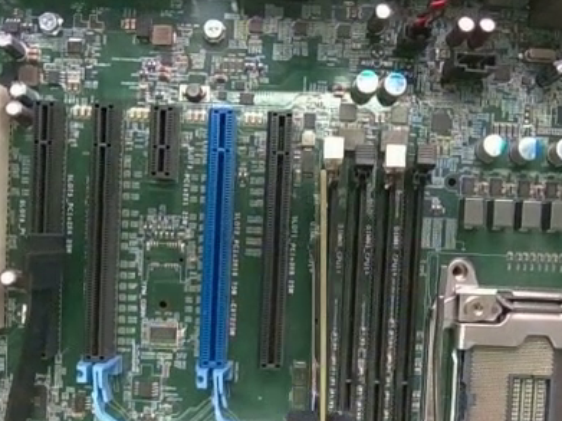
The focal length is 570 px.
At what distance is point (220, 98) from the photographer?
0.680 feet

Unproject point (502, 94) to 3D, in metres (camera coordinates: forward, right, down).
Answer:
(0.208, 0.081, -0.042)

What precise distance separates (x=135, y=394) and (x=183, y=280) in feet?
0.15

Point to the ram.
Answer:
[324, 293]

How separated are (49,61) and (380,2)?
0.12 m

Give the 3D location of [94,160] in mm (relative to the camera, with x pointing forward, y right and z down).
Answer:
(198, -64, -17)

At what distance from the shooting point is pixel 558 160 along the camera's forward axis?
0.20 meters

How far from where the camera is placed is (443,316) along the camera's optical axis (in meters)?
0.20

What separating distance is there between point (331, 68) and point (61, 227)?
11.3 centimetres

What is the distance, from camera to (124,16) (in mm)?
210

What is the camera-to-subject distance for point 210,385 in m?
0.19

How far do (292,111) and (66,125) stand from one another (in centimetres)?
8.1

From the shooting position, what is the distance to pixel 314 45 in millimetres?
209

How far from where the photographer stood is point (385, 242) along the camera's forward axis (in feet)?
0.67

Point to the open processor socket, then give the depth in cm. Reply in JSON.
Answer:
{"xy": [531, 403], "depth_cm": 20.0}

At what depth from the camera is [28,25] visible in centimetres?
21.0
